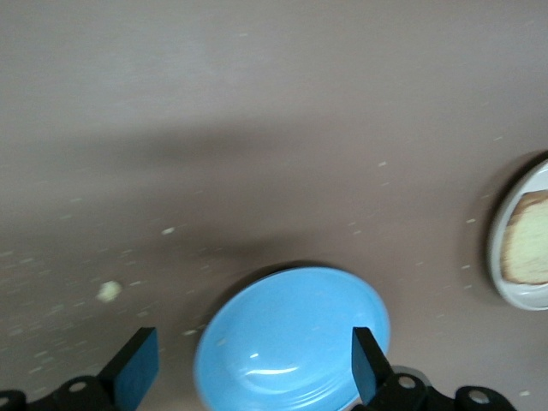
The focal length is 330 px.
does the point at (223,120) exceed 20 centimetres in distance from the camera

yes

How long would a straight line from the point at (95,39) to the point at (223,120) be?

10.5 centimetres

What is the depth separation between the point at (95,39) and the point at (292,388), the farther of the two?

13.1 centimetres

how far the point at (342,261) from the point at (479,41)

24.4 centimetres

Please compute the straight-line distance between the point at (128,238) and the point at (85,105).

11.0 centimetres

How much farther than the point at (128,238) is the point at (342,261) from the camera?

5.8 centimetres

